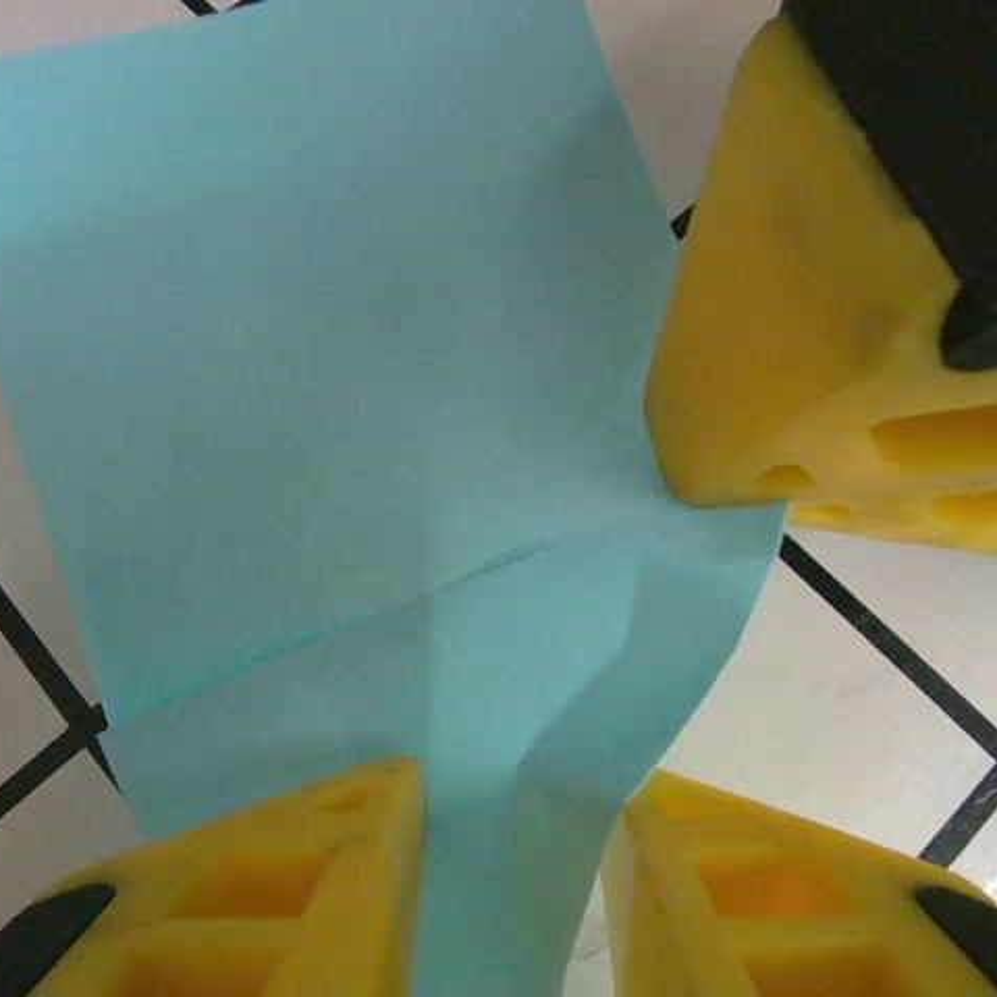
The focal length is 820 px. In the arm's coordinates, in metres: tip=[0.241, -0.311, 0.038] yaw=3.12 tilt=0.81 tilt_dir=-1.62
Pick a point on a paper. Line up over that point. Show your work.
Paper: pixel (318, 268)
Where the gripper would land: (503, 803)
Offset right in the picture ~ -0.032 m
Offset up in the picture ~ 0.088 m
Picture right, in the arm's axes = (cos(yaw), sin(yaw)) = (cos(3.12), sin(3.12)) = (-1.000, 0.022)
Picture up, in the arm's axes = (-sin(yaw), cos(yaw)) = (-0.022, -1.000)
Move = offset right * picture right + offset up * picture up = -0.032 * (-1.000, 0.022) + 0.088 * (-0.022, -1.000) = (0.030, -0.089) m
Goal = tip + move = (0.241, -0.311) + (0.030, -0.089) = (0.271, -0.400) m
Distance to move = sqrt(0.030**2 + (-0.089)**2) = 0.094 m
Lined up to begin with (within 0.02 m)? 0.094 >= 0.02, so no
